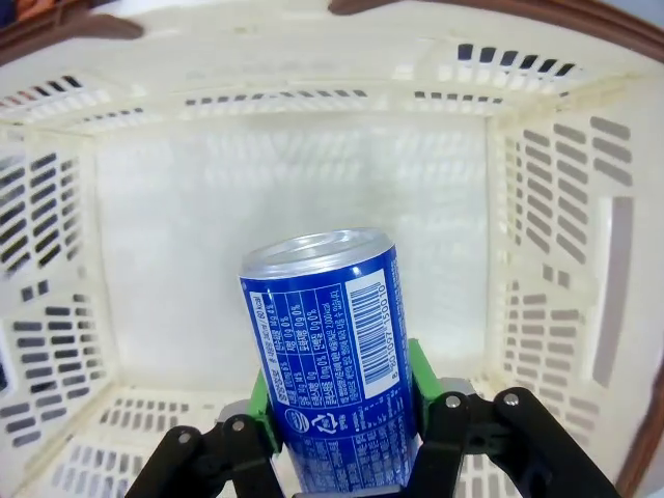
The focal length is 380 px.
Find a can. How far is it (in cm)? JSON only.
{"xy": [322, 291], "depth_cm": 10.1}
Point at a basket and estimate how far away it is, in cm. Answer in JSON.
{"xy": [490, 137], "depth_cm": 27.6}
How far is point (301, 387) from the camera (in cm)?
10.7
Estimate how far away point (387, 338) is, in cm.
10.9
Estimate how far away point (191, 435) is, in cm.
9.7
